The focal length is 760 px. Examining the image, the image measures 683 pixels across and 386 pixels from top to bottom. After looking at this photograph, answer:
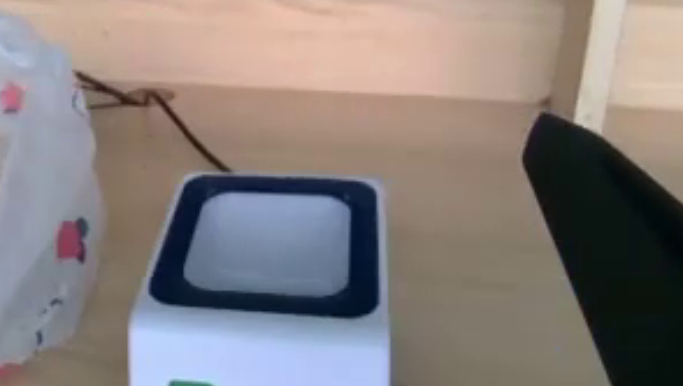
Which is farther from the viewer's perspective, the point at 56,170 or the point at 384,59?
the point at 384,59

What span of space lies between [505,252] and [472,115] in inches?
7.82

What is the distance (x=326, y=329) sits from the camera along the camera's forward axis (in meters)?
0.276

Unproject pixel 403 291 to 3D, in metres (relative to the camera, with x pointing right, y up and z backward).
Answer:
(0.029, -0.051, -0.407)

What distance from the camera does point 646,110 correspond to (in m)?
0.619

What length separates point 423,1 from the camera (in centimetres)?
61.7

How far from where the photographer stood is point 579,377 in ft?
1.165

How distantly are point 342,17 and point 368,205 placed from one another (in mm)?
327

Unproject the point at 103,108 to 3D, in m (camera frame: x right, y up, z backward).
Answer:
(-0.203, 0.072, -0.622)

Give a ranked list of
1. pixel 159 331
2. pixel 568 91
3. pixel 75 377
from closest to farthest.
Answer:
pixel 159 331 → pixel 75 377 → pixel 568 91

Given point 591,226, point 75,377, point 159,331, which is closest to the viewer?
point 591,226

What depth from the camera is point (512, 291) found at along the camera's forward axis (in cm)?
41.1

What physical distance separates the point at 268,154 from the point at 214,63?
0.160 metres

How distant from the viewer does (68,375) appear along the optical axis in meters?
0.329

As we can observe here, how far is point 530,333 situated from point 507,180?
0.514 feet

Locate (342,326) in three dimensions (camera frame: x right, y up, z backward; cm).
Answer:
(-0.1, -4.8, -27.8)

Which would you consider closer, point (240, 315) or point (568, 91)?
point (240, 315)

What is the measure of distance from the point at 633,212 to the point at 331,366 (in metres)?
0.189

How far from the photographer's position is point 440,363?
0.358m

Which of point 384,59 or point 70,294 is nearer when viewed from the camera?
point 70,294

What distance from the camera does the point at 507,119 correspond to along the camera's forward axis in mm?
607

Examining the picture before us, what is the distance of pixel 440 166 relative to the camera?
1.765 feet
